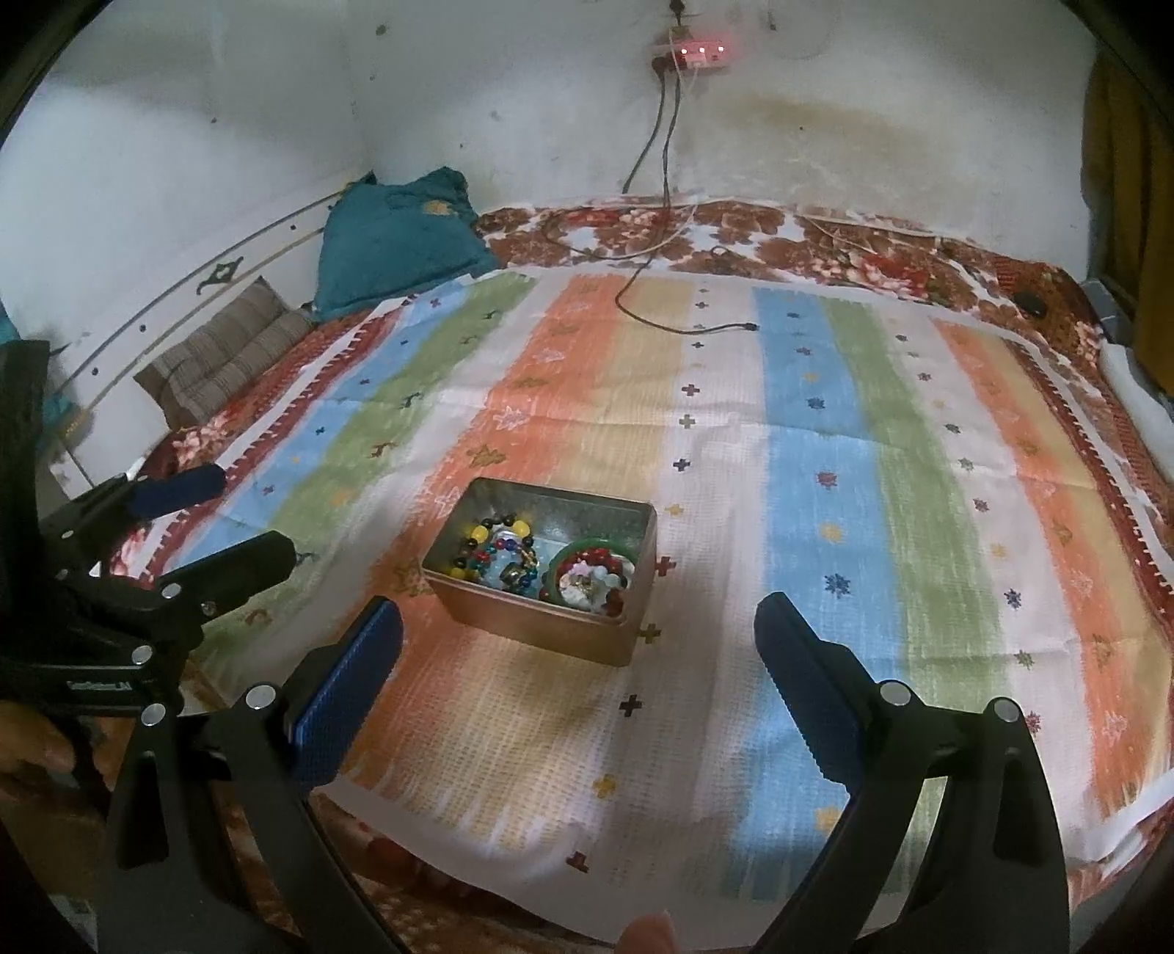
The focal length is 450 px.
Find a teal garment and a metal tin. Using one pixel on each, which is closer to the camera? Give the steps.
Teal garment: at (389, 240), depth ≈ 84.2 cm
Metal tin: at (556, 514), depth ≈ 34.0 cm
Compare the depths: 34.0 < 84.2
Closer to the camera: metal tin
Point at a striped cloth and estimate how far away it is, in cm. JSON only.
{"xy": [882, 461], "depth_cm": 38.0}
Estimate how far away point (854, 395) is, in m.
0.456
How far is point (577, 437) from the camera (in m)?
0.460
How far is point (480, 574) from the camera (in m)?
0.348
